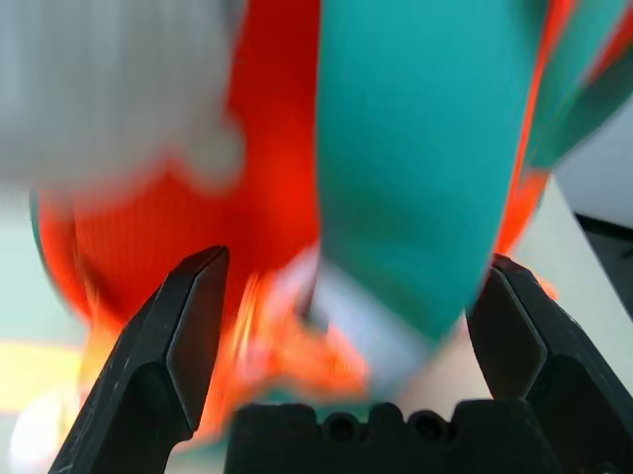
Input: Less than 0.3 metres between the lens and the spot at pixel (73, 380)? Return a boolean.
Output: True
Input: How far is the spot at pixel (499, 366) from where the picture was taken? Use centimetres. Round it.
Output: 9 centimetres.
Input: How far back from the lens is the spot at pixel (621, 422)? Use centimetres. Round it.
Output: 6 centimetres.
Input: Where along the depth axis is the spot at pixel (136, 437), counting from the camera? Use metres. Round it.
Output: 0.07 metres.
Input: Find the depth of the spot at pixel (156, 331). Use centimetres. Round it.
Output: 8 centimetres.
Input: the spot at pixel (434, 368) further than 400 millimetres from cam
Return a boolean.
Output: False
